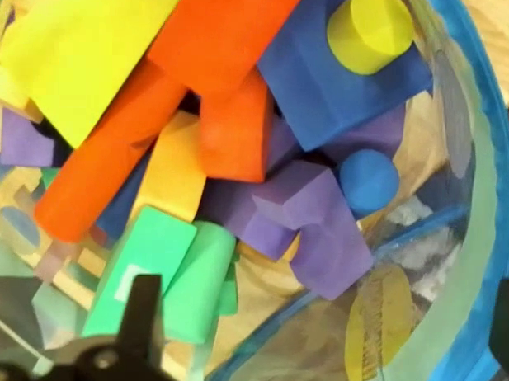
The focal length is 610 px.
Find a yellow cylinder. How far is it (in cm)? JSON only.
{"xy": [369, 29], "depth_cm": 28.1}
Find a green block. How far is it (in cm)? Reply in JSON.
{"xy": [143, 258], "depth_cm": 38.1}
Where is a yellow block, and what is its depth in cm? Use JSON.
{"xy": [94, 35], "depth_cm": 33.3}
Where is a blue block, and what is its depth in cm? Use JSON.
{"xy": [305, 101], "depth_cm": 32.2}
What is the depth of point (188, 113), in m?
0.39
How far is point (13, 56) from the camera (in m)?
0.35
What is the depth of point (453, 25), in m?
0.19
